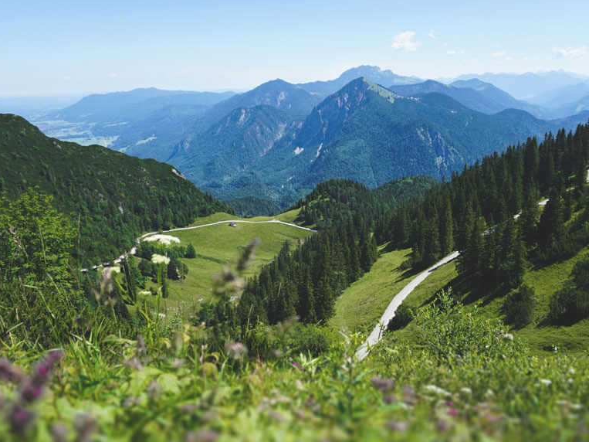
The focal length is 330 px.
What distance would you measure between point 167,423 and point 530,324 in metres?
45.2

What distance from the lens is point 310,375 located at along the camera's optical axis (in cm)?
569

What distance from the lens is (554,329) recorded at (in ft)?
112

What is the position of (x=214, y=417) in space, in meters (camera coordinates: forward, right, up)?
(3.04, -0.72, -1.77)

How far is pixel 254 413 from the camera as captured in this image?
125 inches

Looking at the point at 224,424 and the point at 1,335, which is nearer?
the point at 224,424

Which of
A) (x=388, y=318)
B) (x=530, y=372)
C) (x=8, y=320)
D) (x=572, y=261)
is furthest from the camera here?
(x=388, y=318)

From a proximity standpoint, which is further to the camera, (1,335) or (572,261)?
(572,261)

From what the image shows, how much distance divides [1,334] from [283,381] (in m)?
6.83

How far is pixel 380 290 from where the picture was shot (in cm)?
7563

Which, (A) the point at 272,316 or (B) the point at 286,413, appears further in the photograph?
(A) the point at 272,316

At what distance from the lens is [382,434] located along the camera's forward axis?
2.45m

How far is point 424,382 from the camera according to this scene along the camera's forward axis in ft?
17.9

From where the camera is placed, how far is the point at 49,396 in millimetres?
3365

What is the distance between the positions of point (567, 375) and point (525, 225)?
63.2 metres

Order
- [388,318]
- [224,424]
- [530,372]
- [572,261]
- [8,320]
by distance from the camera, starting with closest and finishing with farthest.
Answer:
[224,424] < [530,372] < [8,320] < [572,261] < [388,318]

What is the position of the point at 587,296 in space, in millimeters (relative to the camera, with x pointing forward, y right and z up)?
(33987, 30931, -7956)

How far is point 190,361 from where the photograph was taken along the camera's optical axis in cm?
576

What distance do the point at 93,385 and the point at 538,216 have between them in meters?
81.7

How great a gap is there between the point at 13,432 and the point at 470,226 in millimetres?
81758

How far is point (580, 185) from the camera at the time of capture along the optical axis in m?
71.7

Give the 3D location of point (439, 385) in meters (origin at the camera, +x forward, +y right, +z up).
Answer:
(5.16, 2.29, -2.59)

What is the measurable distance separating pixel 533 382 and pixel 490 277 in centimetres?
5625
